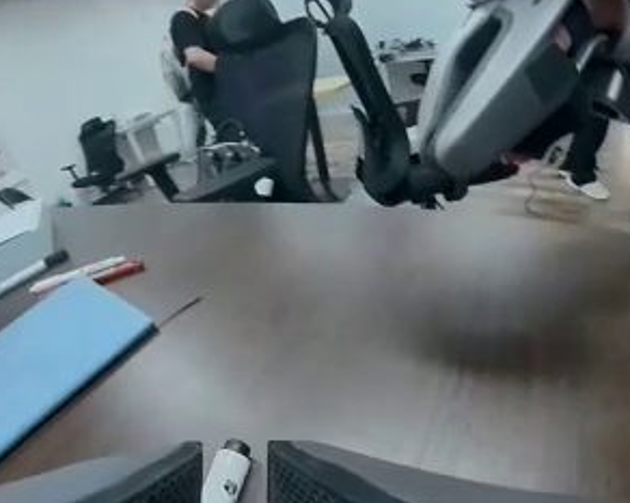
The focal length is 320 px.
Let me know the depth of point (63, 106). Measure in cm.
276 cm

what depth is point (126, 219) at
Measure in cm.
49 cm

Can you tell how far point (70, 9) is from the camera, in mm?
2632 mm

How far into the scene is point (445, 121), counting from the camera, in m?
0.15 m

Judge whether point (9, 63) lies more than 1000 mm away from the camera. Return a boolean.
true

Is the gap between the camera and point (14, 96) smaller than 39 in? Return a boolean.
false

